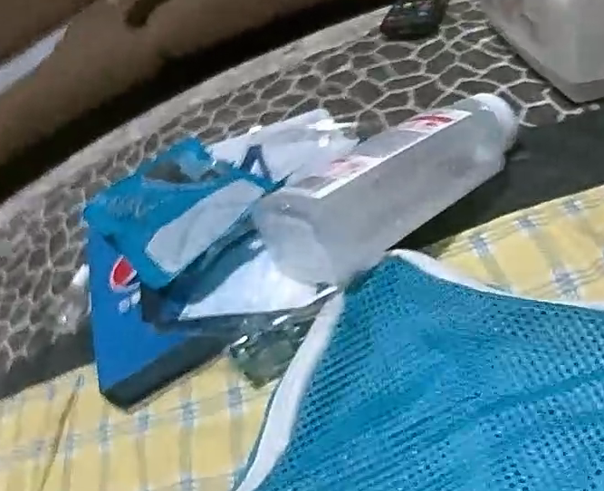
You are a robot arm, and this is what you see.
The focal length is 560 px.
Let me know whether the spot at pixel column 249, row 31 is farther from the camera than 0.6 meters. (Y/N) -> Y
Let me know whether the spot at pixel column 481, row 23 is farther from the camera than 0.28 meters. (Y/N) -> Y
Let me know whether the spot at pixel column 291, row 192 is farther from the camera than 0.4 meters. (Y/N) -> N
Let me know whether the spot at pixel column 522, row 9 is farther from the camera than 0.2 meters. (Y/N) -> Y
